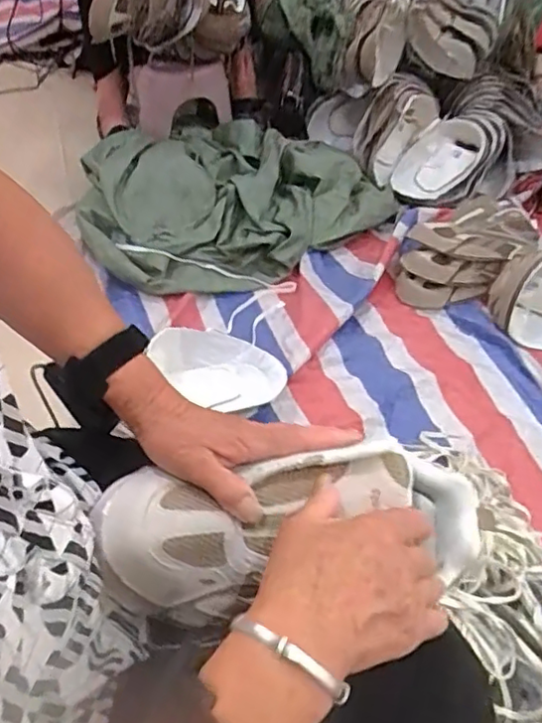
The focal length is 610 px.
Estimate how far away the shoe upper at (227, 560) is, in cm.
43.2
